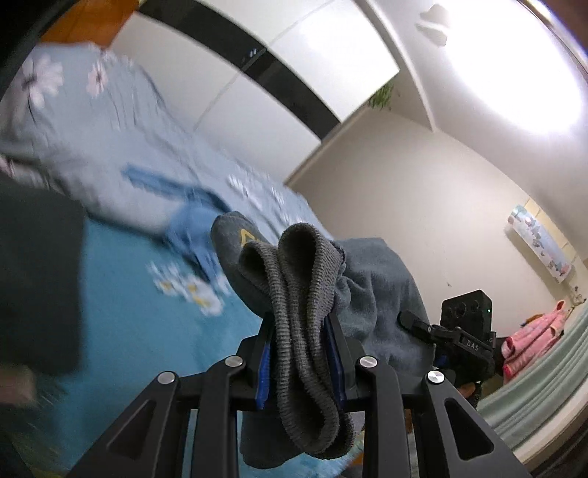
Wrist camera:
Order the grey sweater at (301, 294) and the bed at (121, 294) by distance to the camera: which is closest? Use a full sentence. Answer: Checking the grey sweater at (301, 294) against the bed at (121, 294), the one with less depth is the grey sweater.
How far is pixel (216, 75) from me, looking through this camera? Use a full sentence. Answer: The distance from the camera to pixel (216, 75) is 113.8 centimeters.
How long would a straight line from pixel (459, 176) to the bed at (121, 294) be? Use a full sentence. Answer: The bed at (121, 294) lies at a distance from pixel (459, 176) of about 300.4 centimeters.
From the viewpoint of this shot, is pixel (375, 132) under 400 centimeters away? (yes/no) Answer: Yes.
